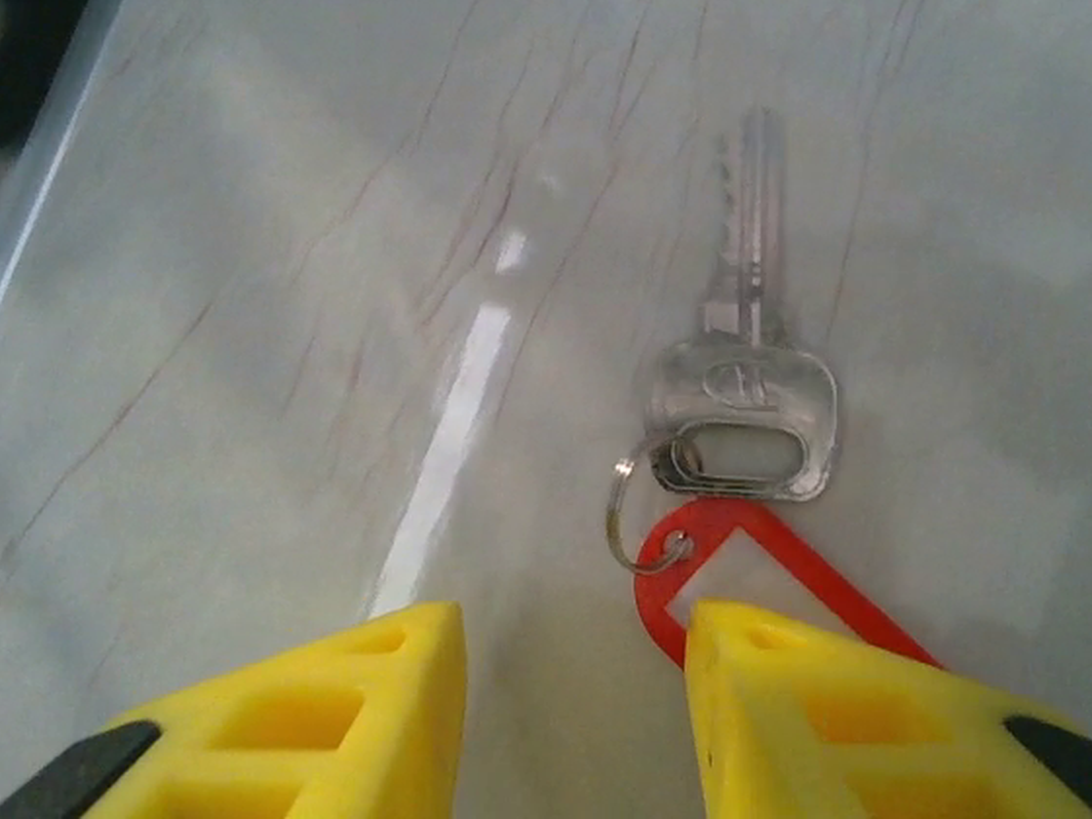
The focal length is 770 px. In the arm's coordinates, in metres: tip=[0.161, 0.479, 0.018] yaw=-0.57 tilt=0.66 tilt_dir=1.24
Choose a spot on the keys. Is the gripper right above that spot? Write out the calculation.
Keys: at (749, 394)
Where the gripper would land: (585, 633)
Error right in the picture ≈ 0.022 m
Error up in the picture ≈ 0.030 m
Picture right, in the arm's axes = (cos(yaw), sin(yaw)) = (cos(-0.57), sin(-0.57)) = (0.842, -0.540)
Picture up, in the arm's axes = (-sin(yaw), cos(yaw)) = (0.540, 0.842)
Move = error right × picture right + error up × picture up = 0.022 × (0.842, -0.540) + 0.030 × (0.540, 0.842) = (0.035, 0.013) m
Goal = tip + move = (0.161, 0.479) + (0.035, 0.013) = (0.196, 0.492) m
Distance to move = √(0.035² + 0.013²) = 0.037 m
Lined up (within 0.02 m)? 0.037 ≥ 0.02, so no
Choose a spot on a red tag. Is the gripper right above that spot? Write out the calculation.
Red tag: at (779, 582)
Where the gripper would land: (585, 633)
Error right in the picture ≈ 0.025 m
Error up in the picture ≈ 0.006 m
Picture right, in the arm's axes = (cos(yaw), sin(yaw)) = (cos(-0.57), sin(-0.57)) = (0.842, -0.540)
Picture up, in the arm's axes = (-sin(yaw), cos(yaw)) = (0.540, 0.842)
Move = error right × picture right + error up × picture up = 0.025 × (0.842, -0.540) + 0.006 × (0.540, 0.842) = (0.024, -0.008) m
Goal = tip + move = (0.161, 0.479) + (0.024, -0.008) = (0.185, 0.471) m
Distance to move = √(0.024² + (-0.008)²) = 0.025 m
Lined up (within 0.02 m)? 0.025 ≥ 0.02, so no
